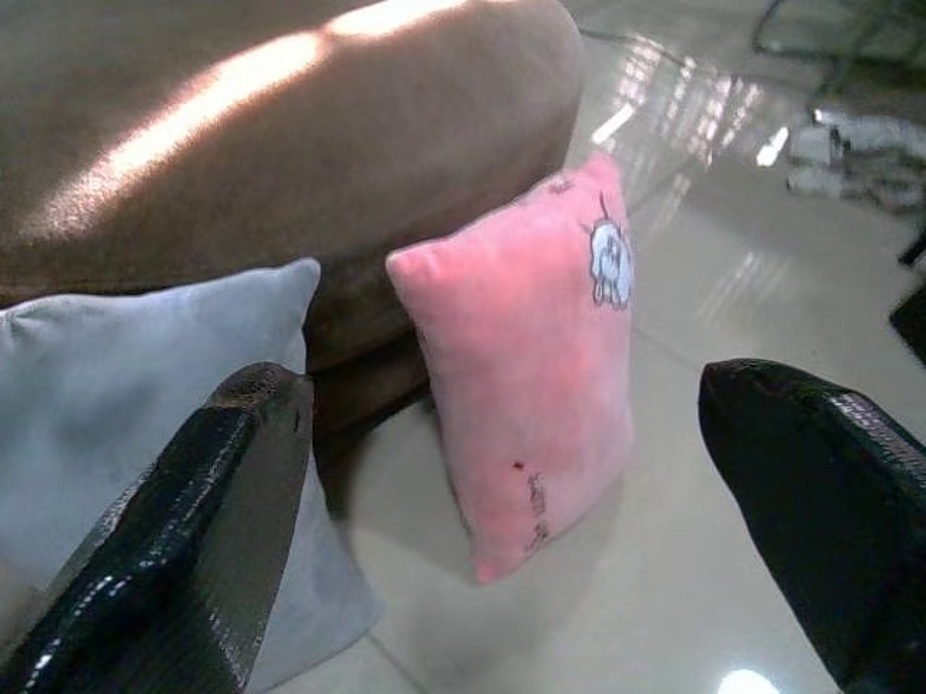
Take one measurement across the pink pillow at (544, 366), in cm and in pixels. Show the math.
Actual size ~ 19.8 cm
Endpoints: (435, 399), (629, 342)
Size in the image = sqrt((629 - 435)**2 + (399 - 342)**2) = 202 px
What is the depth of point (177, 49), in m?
0.454
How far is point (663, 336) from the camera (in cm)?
87.4
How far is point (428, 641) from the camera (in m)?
0.611
